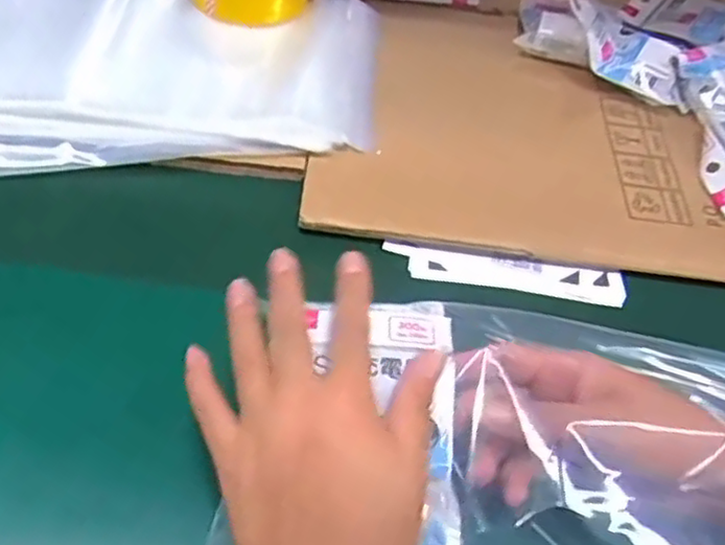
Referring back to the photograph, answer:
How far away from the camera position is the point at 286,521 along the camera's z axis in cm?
26.5

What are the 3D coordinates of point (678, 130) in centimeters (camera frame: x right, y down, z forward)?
(25.8, -11.6, 60.4)

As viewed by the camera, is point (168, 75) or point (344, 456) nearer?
point (344, 456)

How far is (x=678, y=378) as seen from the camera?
1.226 ft

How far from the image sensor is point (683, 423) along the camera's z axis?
34.6cm

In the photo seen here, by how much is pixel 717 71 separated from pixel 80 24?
53.8 centimetres

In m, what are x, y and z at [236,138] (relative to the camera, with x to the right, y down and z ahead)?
(-0.097, -0.102, 0.525)

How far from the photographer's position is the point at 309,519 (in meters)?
0.27

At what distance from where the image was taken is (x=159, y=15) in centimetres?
61.8

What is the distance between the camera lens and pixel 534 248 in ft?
1.65

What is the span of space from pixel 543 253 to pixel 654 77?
0.719 ft

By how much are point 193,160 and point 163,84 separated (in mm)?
69

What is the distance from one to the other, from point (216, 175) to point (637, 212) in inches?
12.50

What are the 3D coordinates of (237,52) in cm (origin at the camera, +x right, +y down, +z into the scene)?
(-10.6, -18.4, 57.9)

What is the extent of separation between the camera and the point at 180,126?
520mm

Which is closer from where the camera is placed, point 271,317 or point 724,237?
point 271,317

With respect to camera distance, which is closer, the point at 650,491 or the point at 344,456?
the point at 344,456

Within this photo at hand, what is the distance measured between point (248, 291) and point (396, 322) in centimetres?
8.6

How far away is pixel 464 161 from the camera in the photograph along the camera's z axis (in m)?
0.57

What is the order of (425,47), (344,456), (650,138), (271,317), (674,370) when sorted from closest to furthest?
(344,456) < (271,317) < (674,370) < (650,138) < (425,47)

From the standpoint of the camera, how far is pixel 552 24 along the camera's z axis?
648 millimetres

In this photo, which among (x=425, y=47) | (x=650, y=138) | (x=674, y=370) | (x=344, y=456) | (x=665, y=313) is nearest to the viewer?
(x=344, y=456)

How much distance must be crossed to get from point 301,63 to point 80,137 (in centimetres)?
18.3
